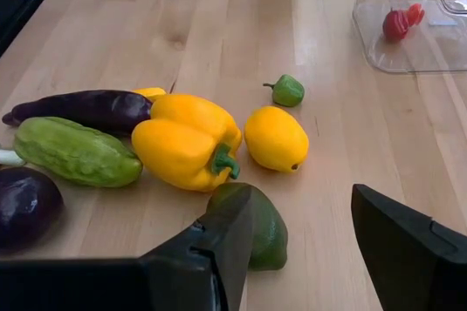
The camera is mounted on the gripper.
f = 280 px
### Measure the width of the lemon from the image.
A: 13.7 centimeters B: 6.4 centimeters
B

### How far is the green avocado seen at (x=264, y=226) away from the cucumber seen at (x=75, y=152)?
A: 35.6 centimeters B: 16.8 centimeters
B

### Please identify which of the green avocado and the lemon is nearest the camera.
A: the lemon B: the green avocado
B

